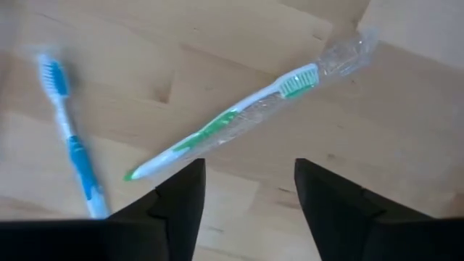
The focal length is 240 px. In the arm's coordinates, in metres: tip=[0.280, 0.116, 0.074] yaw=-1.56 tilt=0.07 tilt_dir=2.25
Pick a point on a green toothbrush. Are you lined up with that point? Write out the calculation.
Green toothbrush: at (232, 123)
Spot straight below the gripper: (250, 111)
Gap right in the picture ~ -0.014 m
Gap up in the picture ~ -0.011 m
Picture right, in the arm's axes = (cos(yaw), sin(yaw)) = (cos(-1.56), sin(-1.56)) = (0.011, -1.000)
Picture up, in the arm's axes = (-sin(yaw), cos(yaw)) = (1.000, 0.011)
Move = gap right * picture right + gap up * picture up = -0.014 * (0.011, -1.000) + (-0.011) * (1.000, 0.011) = (-0.011, 0.014) m
Target = tip + move = (0.280, 0.116) + (-0.011, 0.014) = (0.269, 0.130) m
Length of the move = sqrt((-0.011)**2 + 0.014**2) = 0.018 m
Lined up (within 0.02 m)? 0.018 < 0.02, so yes
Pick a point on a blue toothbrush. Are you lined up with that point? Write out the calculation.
Blue toothbrush: at (73, 138)
Spot straight below the gripper: (250, 111)
Gap right in the picture ~ -0.146 m
Gap up in the picture ~ -0.024 m
Picture right, in the arm's axes = (cos(yaw), sin(yaw)) = (cos(-1.56), sin(-1.56)) = (0.011, -1.000)
Picture up, in the arm's axes = (-sin(yaw), cos(yaw)) = (1.000, 0.011)
Move = gap right * picture right + gap up * picture up = -0.146 * (0.011, -1.000) + (-0.024) * (1.000, 0.011) = (-0.026, 0.146) m
Target = tip + move = (0.280, 0.116) + (-0.026, 0.146) = (0.254, 0.262) m
Length of the move = sqrt((-0.026)**2 + 0.146**2) = 0.148 m
Lined up (within 0.02 m)? 0.148 >= 0.02, so no
